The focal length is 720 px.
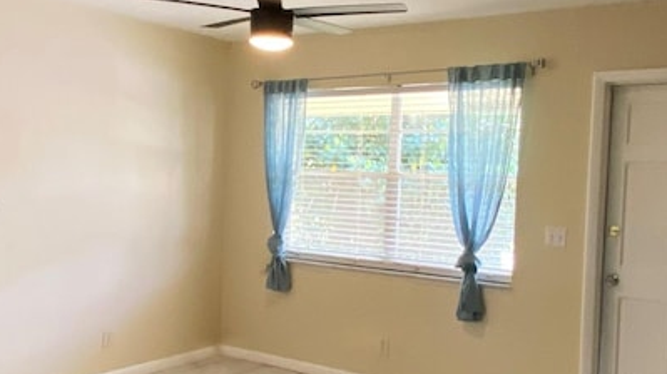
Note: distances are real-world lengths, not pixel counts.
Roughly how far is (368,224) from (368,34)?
1.34 m

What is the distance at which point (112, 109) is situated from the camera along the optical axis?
4.88 meters

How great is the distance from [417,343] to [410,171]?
3.84 ft

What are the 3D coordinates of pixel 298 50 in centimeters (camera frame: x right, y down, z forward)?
(-26, -101, 537)

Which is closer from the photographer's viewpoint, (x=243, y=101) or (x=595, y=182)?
(x=595, y=182)

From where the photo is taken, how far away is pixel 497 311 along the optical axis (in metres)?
4.54

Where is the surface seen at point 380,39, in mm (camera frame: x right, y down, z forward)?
(320, -1016, 4977)

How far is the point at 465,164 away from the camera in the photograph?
4579 mm

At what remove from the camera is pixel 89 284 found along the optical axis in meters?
4.79

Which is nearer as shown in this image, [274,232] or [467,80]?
[467,80]

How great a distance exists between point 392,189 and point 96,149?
2.04 meters

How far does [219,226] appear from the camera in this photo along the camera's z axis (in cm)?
580

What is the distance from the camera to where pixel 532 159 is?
4418 millimetres

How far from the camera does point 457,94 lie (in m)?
4.62

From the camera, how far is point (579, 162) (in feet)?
13.9

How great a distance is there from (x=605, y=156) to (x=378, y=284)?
173 centimetres

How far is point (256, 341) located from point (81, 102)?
2272mm

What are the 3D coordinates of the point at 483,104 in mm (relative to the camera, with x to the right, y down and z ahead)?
(938, -515, 4529)

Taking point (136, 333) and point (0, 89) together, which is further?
point (136, 333)

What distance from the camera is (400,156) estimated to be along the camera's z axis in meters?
4.99

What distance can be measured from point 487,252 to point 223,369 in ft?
7.16
